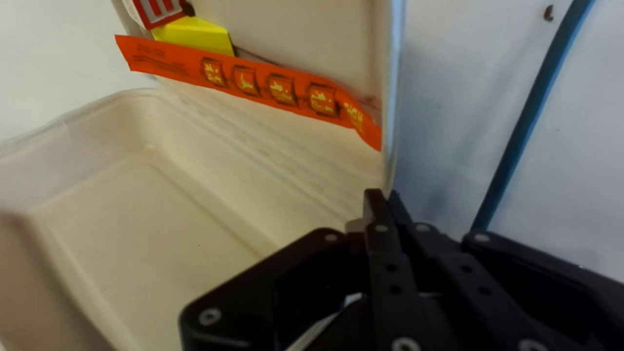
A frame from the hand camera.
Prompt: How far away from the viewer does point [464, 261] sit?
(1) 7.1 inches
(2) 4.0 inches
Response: 2

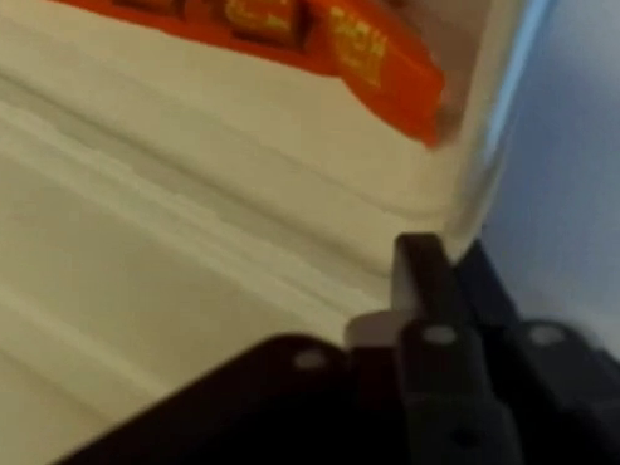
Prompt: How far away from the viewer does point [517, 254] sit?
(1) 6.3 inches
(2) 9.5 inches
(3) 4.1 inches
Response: 2

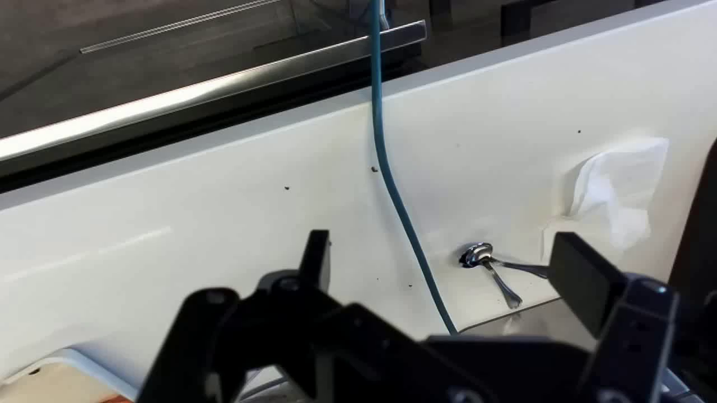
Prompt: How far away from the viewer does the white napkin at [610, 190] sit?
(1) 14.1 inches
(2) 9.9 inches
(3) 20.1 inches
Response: 3

